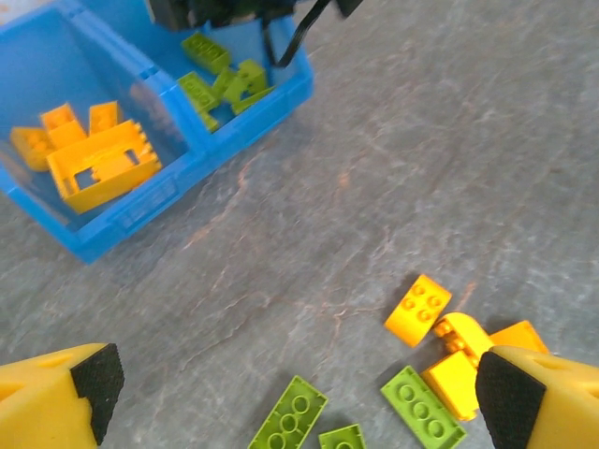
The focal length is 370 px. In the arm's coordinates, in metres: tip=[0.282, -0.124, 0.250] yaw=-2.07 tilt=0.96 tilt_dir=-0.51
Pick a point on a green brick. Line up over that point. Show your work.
Green brick: at (289, 415)
Spot straight below the gripper: (299, 407)
Error right in the picture ≈ -0.008 m
Error up in the picture ≈ -0.006 m
Picture right, in the arm's axes = (cos(yaw), sin(yaw)) = (cos(-2.07), sin(-2.07)) = (-0.479, -0.878)
Picture up, in the arm's axes = (-sin(yaw), cos(yaw)) = (0.878, -0.479)
Move = error right · picture right + error up · picture up = -0.008 · (-0.479, -0.878) + (-0.006) · (0.878, -0.479) = (-0.001, 0.010) m
Goal = tip + move = (0.282, -0.124) + (-0.001, 0.010) = (0.281, -0.114) m
Distance to move = √((-0.001)² + 0.010²) = 0.010 m
Lined up to begin with (within 0.02 m)? 0.010 < 0.02, so yes
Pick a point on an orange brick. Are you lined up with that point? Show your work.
Orange brick: at (418, 310)
Spot straight below the gripper: (299, 407)
Error right in the picture ≈ 0.104 m
Error up in the picture ≈ 0.076 m
Picture right, in the arm's axes = (cos(yaw), sin(yaw)) = (cos(-2.07), sin(-2.07)) = (-0.479, -0.878)
Picture up, in the arm's axes = (-sin(yaw), cos(yaw)) = (0.878, -0.479)
Move = error right · picture right + error up · picture up = 0.104 · (-0.479, -0.878) + 0.076 · (0.878, -0.479) = (0.017, -0.128) m
Goal = tip + move = (0.282, -0.124) + (0.017, -0.128) = (0.299, -0.252) m
Distance to move = √(0.017² + (-0.128)²) = 0.129 m
Lined up (within 0.02 m)? 0.129 ≥ 0.02, so no
